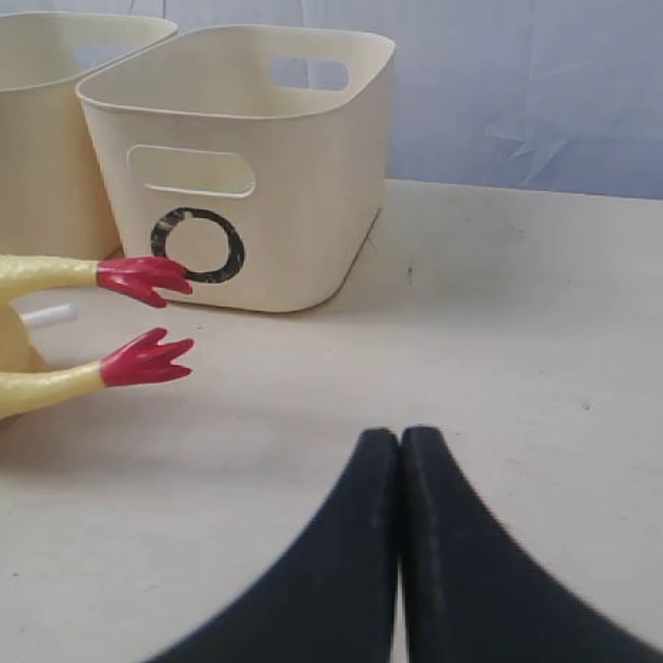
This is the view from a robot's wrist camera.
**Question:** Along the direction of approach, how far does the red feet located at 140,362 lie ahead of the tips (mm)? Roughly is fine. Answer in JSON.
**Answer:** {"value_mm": 199}

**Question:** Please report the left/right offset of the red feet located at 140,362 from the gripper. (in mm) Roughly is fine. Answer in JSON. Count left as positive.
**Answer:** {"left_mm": 119}

